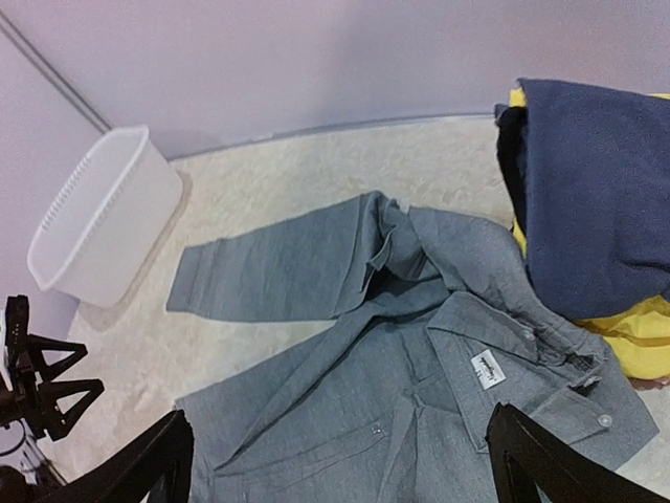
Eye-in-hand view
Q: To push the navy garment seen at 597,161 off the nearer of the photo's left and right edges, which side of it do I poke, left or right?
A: left
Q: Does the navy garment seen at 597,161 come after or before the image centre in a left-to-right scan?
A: after
